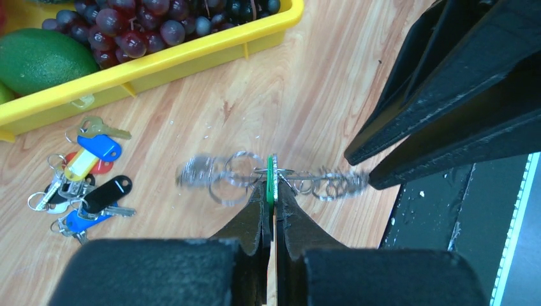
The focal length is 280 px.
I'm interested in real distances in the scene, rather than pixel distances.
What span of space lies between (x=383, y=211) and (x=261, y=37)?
218 mm

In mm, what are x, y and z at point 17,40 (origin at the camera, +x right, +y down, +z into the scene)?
(-218, -97, 231)

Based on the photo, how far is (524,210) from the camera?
290 mm

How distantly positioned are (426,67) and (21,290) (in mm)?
372

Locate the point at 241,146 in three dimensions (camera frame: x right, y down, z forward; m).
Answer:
(-0.036, -0.010, 0.291)

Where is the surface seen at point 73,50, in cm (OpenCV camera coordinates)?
(-18.2, -9.4, 24.5)

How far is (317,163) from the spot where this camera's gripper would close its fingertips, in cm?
15.0

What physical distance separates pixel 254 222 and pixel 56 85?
0.253 meters

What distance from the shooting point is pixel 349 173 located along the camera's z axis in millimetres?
292

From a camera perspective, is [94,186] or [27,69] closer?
[27,69]

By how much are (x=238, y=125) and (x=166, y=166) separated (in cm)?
8.6

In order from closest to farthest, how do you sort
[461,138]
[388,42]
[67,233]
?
[461,138], [67,233], [388,42]

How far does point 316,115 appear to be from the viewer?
0.988 feet

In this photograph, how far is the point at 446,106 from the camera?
0.322 ft

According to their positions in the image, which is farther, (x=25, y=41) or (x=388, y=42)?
(x=388, y=42)

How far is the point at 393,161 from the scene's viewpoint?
0.134 meters

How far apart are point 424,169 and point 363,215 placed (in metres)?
0.178

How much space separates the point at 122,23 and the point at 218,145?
13.4cm

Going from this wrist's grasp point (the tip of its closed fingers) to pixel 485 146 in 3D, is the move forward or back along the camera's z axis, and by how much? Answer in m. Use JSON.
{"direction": "back", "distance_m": 0.049}

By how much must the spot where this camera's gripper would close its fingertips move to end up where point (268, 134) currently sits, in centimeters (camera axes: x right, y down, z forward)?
(-0.6, -4.0, 14.5)

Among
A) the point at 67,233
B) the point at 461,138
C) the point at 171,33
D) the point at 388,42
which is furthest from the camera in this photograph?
the point at 388,42

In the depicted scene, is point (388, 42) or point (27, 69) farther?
point (388, 42)

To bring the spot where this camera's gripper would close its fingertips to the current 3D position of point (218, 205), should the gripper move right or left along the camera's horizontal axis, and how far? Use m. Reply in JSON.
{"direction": "left", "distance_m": 0.056}

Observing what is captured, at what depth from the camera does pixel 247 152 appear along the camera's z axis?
290 millimetres

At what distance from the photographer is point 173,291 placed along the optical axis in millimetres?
31

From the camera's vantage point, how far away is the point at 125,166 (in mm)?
282

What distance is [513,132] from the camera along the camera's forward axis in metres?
0.093
